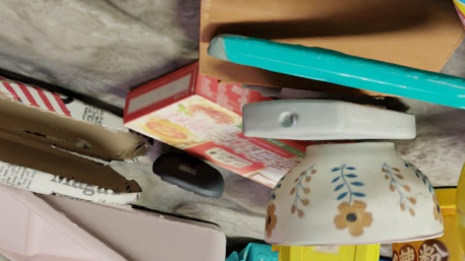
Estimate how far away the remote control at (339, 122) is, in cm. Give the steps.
Opposite edges: (242, 120), (416, 120)
Physical size across the line of sight ≈ 10.1 cm
Apparent size = 416 − 242 = 174 px
Focal length ≈ 930 px
Depth = focal length × physical size / apparent size = 930 × 10.1 / 174 = 54.0 cm
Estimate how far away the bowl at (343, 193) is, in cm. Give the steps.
Opposite edges: (266, 208), (437, 202)
Physical size across the line of sight ≈ 10.8 cm
Apparent size = √((437 − 266)² + (208 − 202)²) = 171 px
Depth = focal length × physical size / apparent size = 930 × 10.8 / 171 = 58.7 cm
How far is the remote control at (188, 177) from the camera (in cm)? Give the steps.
Opposite edges: (154, 160), (224, 189)
Physical size across the line of sight ≈ 5.4 cm
Apparent size = √((224 − 154)² + (189 − 160)²) = 76 px
Depth = focal length × physical size / apparent size = 930 × 5.4 / 76 = 66.1 cm
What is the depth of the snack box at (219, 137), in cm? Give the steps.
Opposite edges: (132, 90), (300, 160)
Physical size across the line of sight ≈ 12.2 cm
Apparent size = √((300 − 132)² + (160 − 90)²) = 182 px
Depth = focal length × physical size / apparent size = 930 × 12.2 / 182 = 62.3 cm
